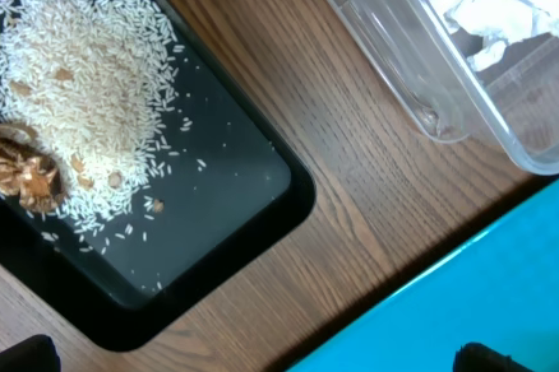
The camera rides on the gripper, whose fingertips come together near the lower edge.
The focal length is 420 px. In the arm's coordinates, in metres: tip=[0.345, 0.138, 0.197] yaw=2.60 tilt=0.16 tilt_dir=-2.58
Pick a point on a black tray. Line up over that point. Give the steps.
Black tray: at (238, 204)
Going straight down, the gripper lands at: (237, 171)
Error right in the picture ≈ 0.001 m
Error up in the picture ≈ -0.024 m
Picture right, in the arm's axes = (cos(yaw), sin(yaw)) = (cos(2.60), sin(2.60)) = (-0.857, 0.516)
Picture up, in the arm's axes = (-sin(yaw), cos(yaw)) = (-0.516, -0.857)
Move = error right · picture right + error up · picture up = 0.001 · (-0.857, 0.516) + (-0.024) · (-0.516, -0.857) = (0.012, 0.021) m
Goal = tip + move = (0.345, 0.138) + (0.012, 0.021) = (0.357, 0.159) m
Distance to move = √(0.012² + 0.021²) = 0.024 m
Lined up before moving (within 0.02 m)? 0.024 ≥ 0.02, so no
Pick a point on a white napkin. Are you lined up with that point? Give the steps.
White napkin: at (504, 12)
Going straight down, the gripper lands at: (237, 171)
Error right in the picture ≈ 0.148 m
Error up in the picture ≈ 0.099 m
Picture right, in the arm's axes = (cos(yaw), sin(yaw)) = (cos(2.60), sin(2.60)) = (-0.857, 0.516)
Picture up, in the arm's axes = (-sin(yaw), cos(yaw)) = (-0.516, -0.857)
Move = error right · picture right + error up · picture up = 0.148 · (-0.857, 0.516) + 0.099 · (-0.516, -0.857) = (-0.178, -0.008) m
Goal = tip + move = (0.345, 0.138) + (-0.178, -0.008) = (0.167, 0.130) m
Distance to move = √((-0.178)² + (-0.008)²) = 0.178 m
Lined up (within 0.02 m)? 0.178 ≥ 0.02, so no
